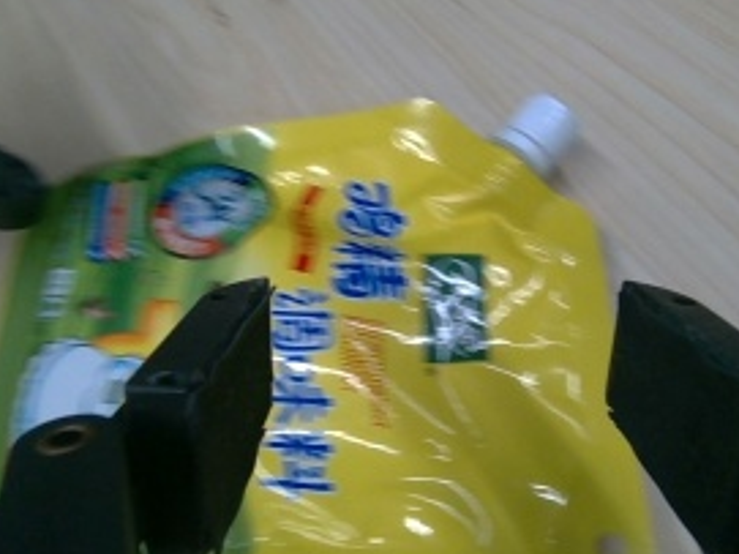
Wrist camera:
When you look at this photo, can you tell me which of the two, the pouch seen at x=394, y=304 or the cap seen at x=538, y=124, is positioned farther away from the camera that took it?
cap
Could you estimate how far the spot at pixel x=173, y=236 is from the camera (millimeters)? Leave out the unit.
197
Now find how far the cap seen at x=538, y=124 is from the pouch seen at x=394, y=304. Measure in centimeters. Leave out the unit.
8.5
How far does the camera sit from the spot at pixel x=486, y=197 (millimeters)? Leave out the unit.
187
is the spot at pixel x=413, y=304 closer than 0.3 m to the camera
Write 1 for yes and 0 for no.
1
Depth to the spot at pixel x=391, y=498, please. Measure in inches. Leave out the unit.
6.3
